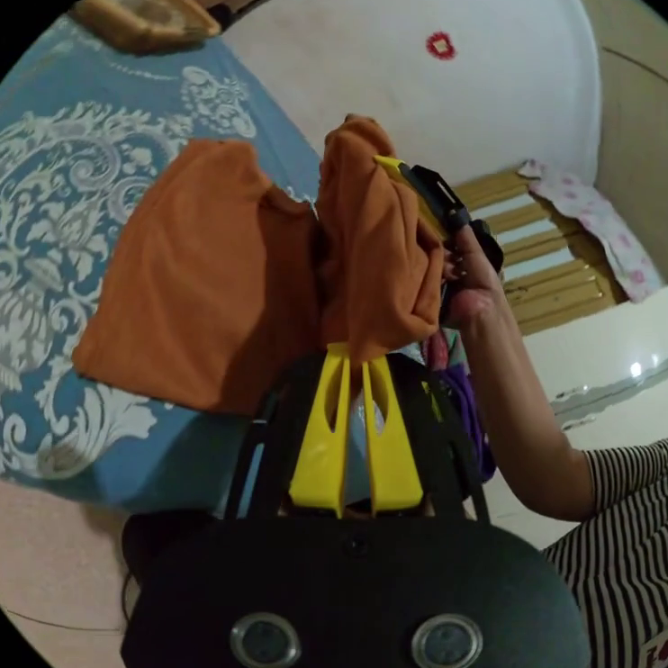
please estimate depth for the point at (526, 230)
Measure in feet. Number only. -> 6.7
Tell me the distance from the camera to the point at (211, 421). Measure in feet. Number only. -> 0.9
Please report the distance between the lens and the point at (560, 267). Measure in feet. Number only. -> 5.6
